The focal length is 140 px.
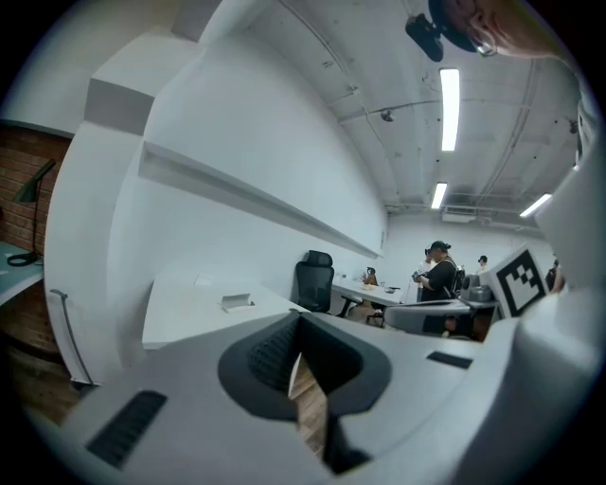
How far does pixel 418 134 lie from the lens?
155.4cm

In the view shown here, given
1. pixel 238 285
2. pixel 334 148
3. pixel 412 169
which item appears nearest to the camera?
pixel 238 285

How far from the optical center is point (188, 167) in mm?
662

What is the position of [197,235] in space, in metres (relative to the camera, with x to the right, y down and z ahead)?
(-0.662, -0.043, 0.773)

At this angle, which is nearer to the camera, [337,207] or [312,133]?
[312,133]

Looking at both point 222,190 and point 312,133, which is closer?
point 222,190

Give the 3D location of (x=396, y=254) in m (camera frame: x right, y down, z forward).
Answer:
(2.772, 0.363, 3.811)

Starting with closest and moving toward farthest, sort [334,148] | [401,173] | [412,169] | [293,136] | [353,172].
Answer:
[293,136]
[334,148]
[353,172]
[412,169]
[401,173]

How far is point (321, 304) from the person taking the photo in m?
1.448

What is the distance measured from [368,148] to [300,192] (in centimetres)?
184.8

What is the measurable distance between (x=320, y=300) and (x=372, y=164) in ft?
8.534

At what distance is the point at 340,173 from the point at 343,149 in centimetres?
42.4

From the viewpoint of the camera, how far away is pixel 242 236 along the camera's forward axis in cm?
100.7

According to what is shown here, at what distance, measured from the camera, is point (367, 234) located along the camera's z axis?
102.75 inches

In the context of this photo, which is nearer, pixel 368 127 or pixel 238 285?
pixel 238 285

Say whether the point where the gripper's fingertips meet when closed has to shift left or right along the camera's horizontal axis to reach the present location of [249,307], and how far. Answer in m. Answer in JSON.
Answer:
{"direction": "left", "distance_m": 0.285}

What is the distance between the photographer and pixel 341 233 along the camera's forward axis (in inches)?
71.92

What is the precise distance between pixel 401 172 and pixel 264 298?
3.475m

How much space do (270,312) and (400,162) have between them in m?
3.281

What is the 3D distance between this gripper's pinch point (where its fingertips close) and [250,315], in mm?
624

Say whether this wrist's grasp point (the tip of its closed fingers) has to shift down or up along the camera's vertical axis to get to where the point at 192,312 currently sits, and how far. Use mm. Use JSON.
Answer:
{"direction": "down", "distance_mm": 239}

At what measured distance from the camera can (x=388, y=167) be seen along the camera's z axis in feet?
7.260

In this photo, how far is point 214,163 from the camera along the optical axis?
2.182 feet

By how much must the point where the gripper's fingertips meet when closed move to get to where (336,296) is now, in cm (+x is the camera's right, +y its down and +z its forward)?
(51.7, 79.7, 202.7)

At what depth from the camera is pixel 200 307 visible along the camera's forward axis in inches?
20.95

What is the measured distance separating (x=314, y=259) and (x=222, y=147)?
126.9 centimetres

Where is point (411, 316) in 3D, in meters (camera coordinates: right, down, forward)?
(0.113, 0.079, 0.119)
